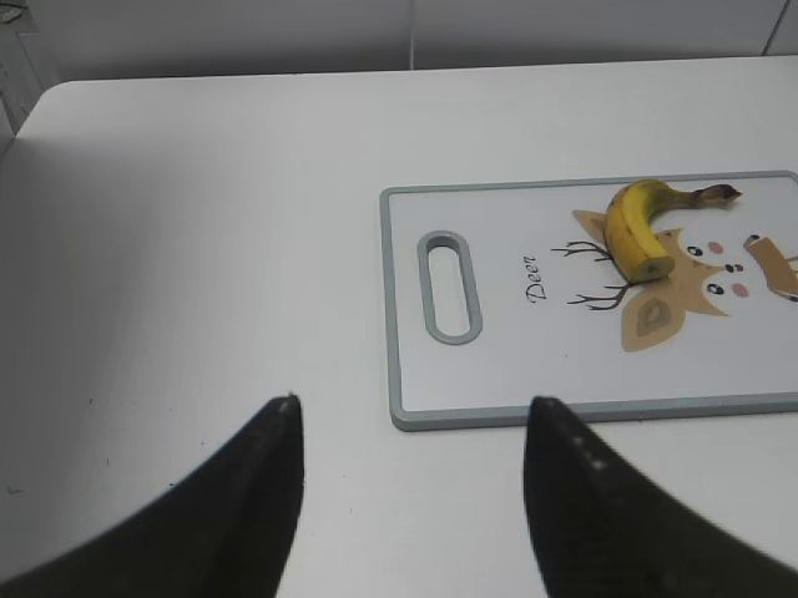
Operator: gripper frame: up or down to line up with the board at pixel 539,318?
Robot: down
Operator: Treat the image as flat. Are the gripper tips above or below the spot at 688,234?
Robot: Below.
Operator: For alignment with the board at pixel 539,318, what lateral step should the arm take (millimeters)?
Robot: right by 94
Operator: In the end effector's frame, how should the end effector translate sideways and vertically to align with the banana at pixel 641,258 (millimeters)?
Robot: right by 167, down by 67
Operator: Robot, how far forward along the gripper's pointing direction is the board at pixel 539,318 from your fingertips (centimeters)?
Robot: 29.8
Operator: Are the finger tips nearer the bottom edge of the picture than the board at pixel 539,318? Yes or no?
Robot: Yes.
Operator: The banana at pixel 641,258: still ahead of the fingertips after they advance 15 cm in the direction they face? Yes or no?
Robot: Yes.
